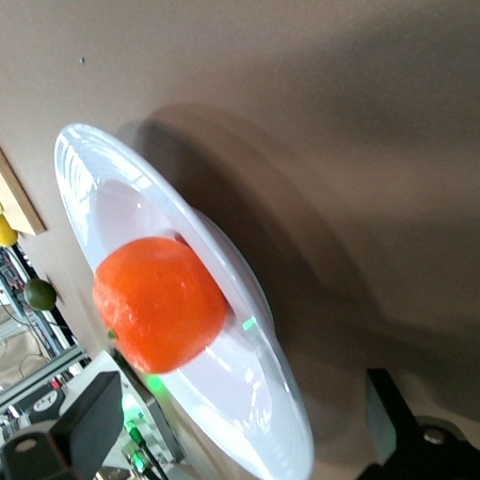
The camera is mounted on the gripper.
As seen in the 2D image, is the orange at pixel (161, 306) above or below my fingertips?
In the 2D image, the orange at pixel (161, 306) is above the fingertips.
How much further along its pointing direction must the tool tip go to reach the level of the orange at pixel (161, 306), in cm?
That'd be 3.4 centimetres.
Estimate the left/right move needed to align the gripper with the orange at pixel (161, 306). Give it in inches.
Approximately 1.6 inches left.
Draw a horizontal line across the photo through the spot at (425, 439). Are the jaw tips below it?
No.
